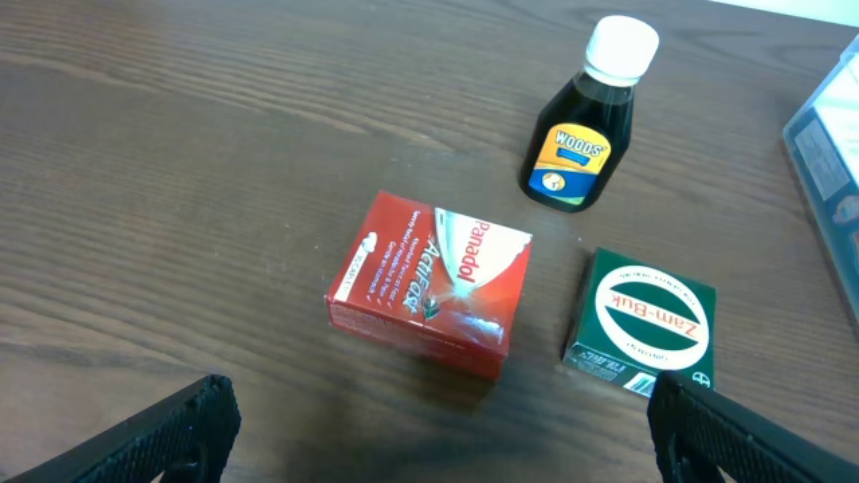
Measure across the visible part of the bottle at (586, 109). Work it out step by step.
Physical size ~ 4.3 cm
Endpoints: (558, 95), (630, 131)
Apparent size = sqrt((630 - 558)**2 + (131 - 95)**2) = 80 px
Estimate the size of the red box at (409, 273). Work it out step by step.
Physical size ~ 8.3 cm
Endpoints: (349, 253), (515, 308)
Apparent size = sqrt((515 - 349)**2 + (308 - 253)**2) = 175 px
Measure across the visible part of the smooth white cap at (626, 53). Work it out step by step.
Physical size ~ 3.0 cm
Endpoints: (592, 36), (648, 64)
Apparent size = sqrt((648 - 592)**2 + (64 - 36)**2) = 63 px
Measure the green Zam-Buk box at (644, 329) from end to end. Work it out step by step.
Physical size ~ 6.5 cm
Endpoints: (579, 307), (713, 354)
Apparent size = sqrt((713 - 579)**2 + (354 - 307)**2) = 142 px
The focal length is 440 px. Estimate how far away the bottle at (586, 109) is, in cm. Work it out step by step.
Distance = focal length * physical size / apparent size = 440 * 4.3 / 80 = 23.6 cm
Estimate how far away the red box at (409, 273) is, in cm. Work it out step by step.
Distance = focal length * physical size / apparent size = 440 * 8.3 / 175 = 20.9 cm
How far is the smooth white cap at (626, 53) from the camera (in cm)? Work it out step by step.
Distance = focal length * physical size / apparent size = 440 * 3.0 / 63 = 21.0 cm
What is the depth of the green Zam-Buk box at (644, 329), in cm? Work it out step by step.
Distance = focal length * physical size / apparent size = 440 * 6.5 / 142 = 20.1 cm
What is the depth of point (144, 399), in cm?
19.3
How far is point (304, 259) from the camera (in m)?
0.24
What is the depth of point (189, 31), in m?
0.37
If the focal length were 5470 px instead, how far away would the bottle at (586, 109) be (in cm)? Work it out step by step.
Distance = focal length * physical size / apparent size = 5470 * 4.3 / 80 = 294.0 cm
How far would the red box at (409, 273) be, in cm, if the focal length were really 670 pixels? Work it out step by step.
Distance = focal length * physical size / apparent size = 670 * 8.3 / 175 = 31.8 cm
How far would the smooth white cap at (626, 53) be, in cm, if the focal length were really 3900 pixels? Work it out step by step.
Distance = focal length * physical size / apparent size = 3900 * 3.0 / 63 = 185.7 cm
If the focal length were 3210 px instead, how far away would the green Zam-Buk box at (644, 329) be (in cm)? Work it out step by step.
Distance = focal length * physical size / apparent size = 3210 * 6.5 / 142 = 146.9 cm
